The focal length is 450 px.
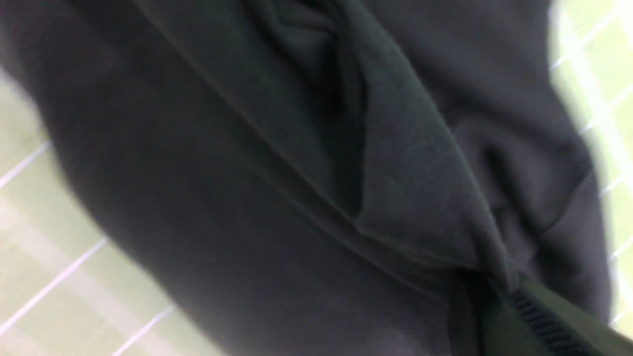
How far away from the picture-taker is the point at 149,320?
0.230 m

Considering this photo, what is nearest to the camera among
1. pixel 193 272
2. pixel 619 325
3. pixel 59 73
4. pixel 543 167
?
pixel 59 73

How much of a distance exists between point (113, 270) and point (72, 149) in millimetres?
61

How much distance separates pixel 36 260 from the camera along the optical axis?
20.8cm

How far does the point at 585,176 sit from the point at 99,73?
0.897 feet

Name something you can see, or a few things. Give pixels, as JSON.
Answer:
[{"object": "shirt", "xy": [411, 197]}]

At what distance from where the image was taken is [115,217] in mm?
210

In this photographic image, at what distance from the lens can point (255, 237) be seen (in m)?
0.218

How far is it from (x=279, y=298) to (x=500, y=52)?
175 mm

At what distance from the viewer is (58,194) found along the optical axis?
0.205 meters

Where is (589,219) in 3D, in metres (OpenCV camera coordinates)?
(0.164, 0.021, 0.280)

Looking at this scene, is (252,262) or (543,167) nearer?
(252,262)

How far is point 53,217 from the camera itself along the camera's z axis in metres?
0.206

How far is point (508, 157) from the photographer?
25.6 centimetres

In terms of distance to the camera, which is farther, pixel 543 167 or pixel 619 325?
pixel 619 325

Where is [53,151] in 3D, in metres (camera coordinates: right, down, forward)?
(-0.120, -0.015, 0.199)

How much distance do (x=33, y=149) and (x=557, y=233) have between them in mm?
282

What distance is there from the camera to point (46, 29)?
19.0 centimetres
